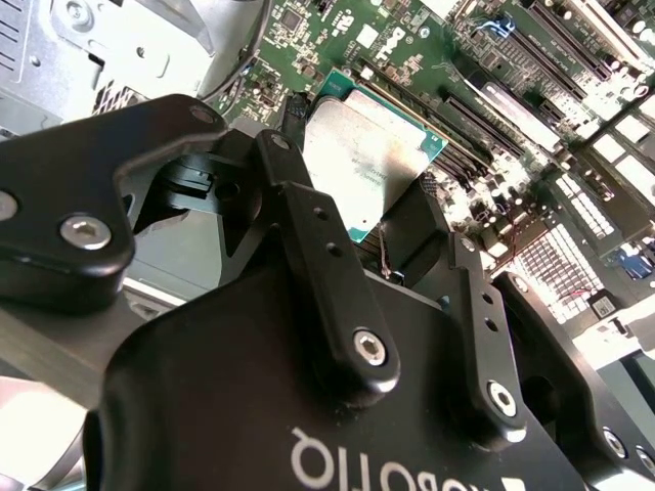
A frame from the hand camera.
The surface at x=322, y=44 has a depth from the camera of 31 centimetres.
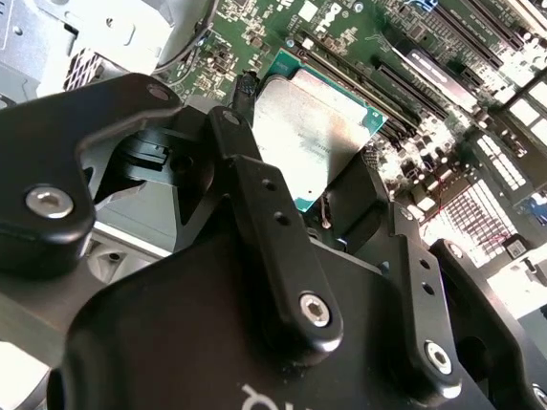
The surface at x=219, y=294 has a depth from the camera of 7 centimetres.
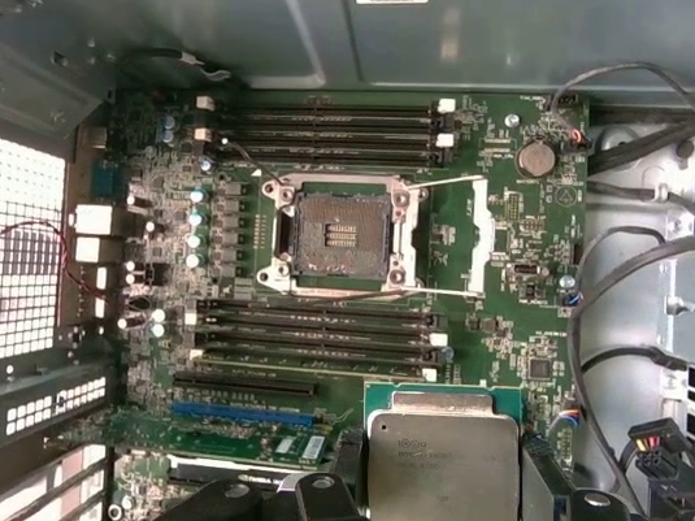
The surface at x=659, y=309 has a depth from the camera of 23 centimetres.
